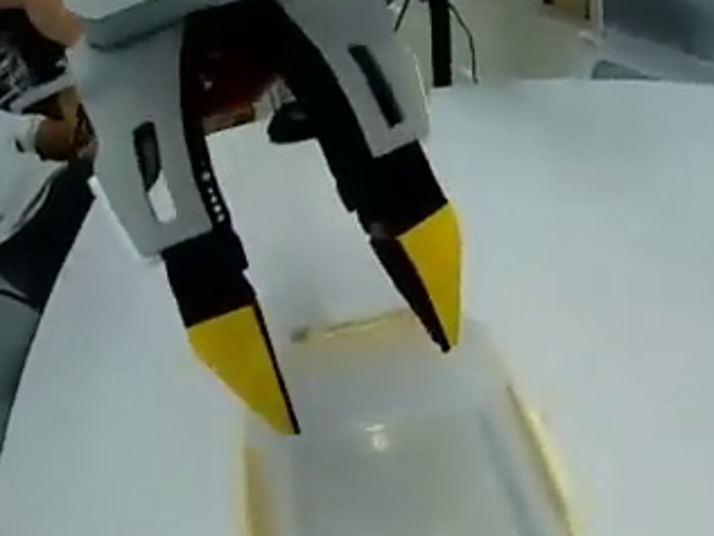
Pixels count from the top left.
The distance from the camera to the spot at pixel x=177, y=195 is 12 centimetres.
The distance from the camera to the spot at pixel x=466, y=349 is 28 centimetres.
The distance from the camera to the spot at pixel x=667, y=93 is 55 centimetres.
